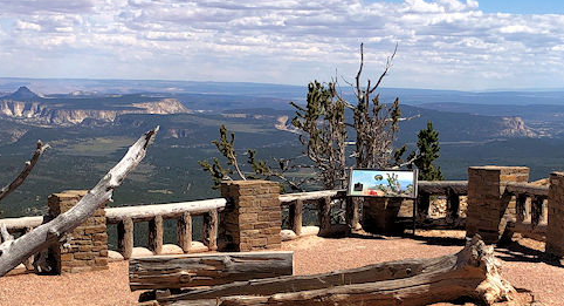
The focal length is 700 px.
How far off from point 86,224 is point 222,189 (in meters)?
2.80

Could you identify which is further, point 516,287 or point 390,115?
point 390,115

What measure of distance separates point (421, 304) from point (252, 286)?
2436 mm

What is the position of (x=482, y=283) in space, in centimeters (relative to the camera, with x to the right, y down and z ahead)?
(262, 169, 899)

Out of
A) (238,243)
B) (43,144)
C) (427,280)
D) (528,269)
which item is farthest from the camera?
(238,243)

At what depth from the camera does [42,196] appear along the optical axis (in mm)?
78713

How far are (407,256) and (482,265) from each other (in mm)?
4381

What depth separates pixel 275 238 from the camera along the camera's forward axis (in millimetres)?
14287

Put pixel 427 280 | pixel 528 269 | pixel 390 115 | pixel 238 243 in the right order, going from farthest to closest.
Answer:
pixel 390 115 > pixel 238 243 > pixel 528 269 > pixel 427 280

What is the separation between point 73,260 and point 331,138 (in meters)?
14.3

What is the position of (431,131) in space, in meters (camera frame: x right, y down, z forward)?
(6.06, -0.85, 27.99)

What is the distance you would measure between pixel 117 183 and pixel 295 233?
9.94 meters

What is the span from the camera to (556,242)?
12636 mm

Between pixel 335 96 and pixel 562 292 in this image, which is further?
pixel 335 96

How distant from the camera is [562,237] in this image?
12.4 meters

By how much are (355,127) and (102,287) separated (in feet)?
47.4

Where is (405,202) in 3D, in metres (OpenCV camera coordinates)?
(2.97, 1.18, 16.58)

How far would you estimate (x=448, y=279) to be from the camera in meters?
9.12

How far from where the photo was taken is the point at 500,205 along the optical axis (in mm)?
14169

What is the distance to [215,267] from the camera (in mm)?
10225

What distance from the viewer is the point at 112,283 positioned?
1254 centimetres

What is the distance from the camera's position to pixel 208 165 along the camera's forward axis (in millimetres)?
26180

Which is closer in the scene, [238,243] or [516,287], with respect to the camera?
[516,287]
